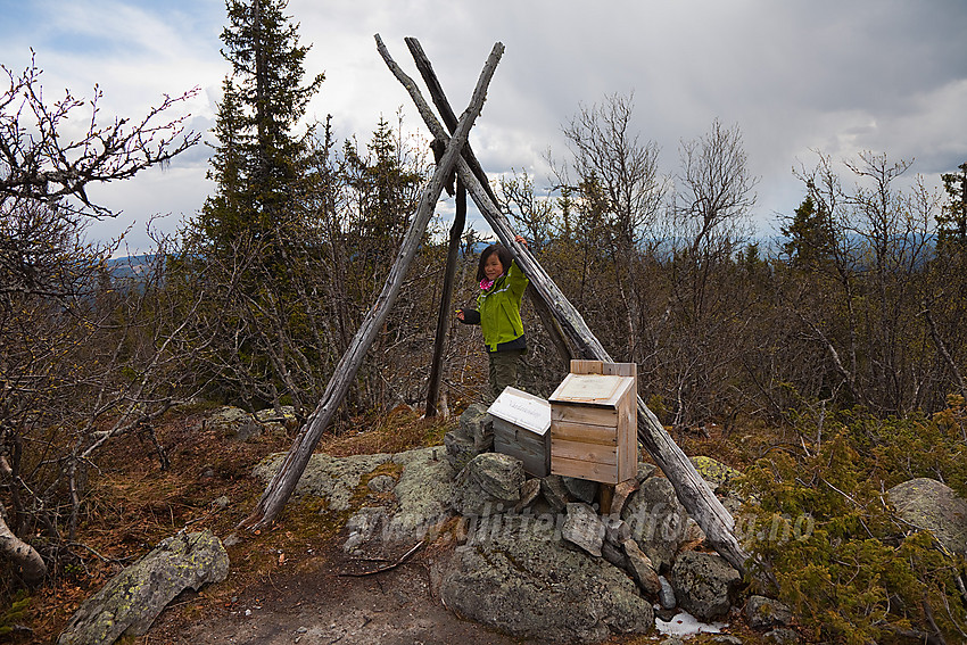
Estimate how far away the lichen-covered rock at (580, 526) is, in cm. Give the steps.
Opposite edges: (584, 503), (584, 550)
True span ≈ 32.6 cm
Span in the image = 550 - 503 = 47 px
Focal length ≈ 520 px
Depth = focal length × true span / span in the image = 520 × 32.6 / 47 = 360.7 cm
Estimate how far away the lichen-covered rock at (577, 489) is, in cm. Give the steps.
Opposite edges: (561, 480), (598, 487)
True span ≈ 27.3 cm
Span in the image = √((598 - 561)² + (487 - 480)²) = 38 px
Depth = focal length × true span / span in the image = 520 × 27.3 / 38 = 373.6 cm
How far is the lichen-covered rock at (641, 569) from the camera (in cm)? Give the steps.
Opposite edges: (624, 541), (657, 593)
True span ≈ 40.4 cm
Span in the image = √((657 - 624)² + (593 - 541)²) = 62 px
Depth = focal length × true span / span in the image = 520 × 40.4 / 62 = 338.8 cm
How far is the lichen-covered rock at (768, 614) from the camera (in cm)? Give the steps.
Opposite edges: (745, 612), (791, 613)
True span ≈ 26.5 cm
Span in the image = √((791 - 745)² + (613 - 612)²) = 46 px
Depth = focal length × true span / span in the image = 520 × 26.5 / 46 = 299.6 cm
